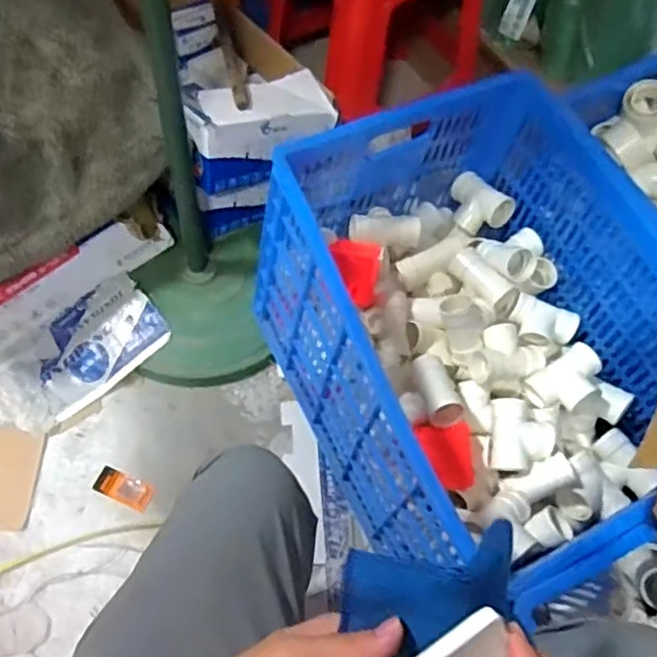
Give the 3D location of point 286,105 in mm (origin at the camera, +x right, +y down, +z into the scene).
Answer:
(-75, -368, 1175)

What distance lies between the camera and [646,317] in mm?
1038

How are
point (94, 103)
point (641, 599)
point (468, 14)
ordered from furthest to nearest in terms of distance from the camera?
point (468, 14) → point (94, 103) → point (641, 599)

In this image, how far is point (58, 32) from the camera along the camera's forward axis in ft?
3.240

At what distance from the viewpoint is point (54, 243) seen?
3.667 feet

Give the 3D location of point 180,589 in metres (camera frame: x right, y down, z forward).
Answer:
(-0.126, 0.222, 0.539)

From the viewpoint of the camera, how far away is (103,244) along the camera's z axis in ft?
4.051

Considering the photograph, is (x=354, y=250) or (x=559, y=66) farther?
(x=559, y=66)

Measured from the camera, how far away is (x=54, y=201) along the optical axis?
3.536ft

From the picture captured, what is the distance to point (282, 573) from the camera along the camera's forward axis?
57.1 centimetres

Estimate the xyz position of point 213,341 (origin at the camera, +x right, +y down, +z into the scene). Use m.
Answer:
(-0.222, 0.029, 1.271)

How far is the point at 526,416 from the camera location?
104.0cm

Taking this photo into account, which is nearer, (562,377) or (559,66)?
(562,377)

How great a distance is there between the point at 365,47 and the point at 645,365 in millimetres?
708

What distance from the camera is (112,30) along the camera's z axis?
1.052m

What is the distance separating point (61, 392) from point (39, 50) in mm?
570

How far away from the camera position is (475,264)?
1.142 m

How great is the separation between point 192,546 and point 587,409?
0.740 metres

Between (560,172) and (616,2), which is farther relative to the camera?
(616,2)

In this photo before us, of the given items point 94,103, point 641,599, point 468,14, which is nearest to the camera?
point 641,599

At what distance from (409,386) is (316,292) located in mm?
214

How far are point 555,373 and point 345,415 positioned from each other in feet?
1.109

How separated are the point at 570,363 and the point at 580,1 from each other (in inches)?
27.30
